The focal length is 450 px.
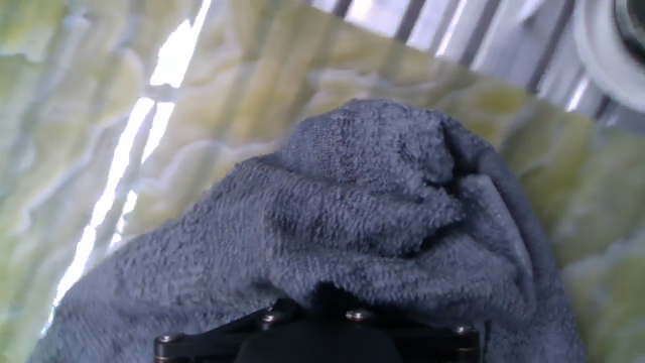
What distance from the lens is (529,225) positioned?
21.4 cm

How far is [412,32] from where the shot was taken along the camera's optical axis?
0.859ft

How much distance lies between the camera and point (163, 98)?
28.1 centimetres

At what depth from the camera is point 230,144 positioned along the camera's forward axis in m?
0.28

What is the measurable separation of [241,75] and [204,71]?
2.3 cm

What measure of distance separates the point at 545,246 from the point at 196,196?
19.7 cm

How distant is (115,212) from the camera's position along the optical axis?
0.29 meters

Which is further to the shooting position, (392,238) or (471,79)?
(471,79)

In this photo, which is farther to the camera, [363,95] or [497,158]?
[363,95]

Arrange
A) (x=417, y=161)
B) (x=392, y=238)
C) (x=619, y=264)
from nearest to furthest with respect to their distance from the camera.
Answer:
(x=392, y=238)
(x=417, y=161)
(x=619, y=264)

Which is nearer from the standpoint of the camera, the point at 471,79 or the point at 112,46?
the point at 471,79

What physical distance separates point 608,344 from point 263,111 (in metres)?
0.24

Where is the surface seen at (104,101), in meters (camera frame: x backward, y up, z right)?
(-0.286, 0.048, -0.138)

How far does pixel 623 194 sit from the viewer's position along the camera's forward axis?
25.0 cm

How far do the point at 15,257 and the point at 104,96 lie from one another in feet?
0.40

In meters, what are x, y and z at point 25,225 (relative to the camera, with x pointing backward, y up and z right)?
(-0.296, -0.031, -0.194)

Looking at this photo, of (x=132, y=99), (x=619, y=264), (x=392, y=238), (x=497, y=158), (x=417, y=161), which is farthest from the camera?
(x=132, y=99)

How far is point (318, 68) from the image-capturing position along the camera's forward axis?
26.9 cm

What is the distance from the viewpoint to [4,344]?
0.987 ft

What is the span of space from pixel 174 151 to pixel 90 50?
0.08 meters

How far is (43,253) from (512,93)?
30.4 cm

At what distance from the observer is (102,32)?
0.933 feet

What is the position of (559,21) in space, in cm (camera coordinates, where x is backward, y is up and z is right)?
(-25.2, 8.6, 12.9)
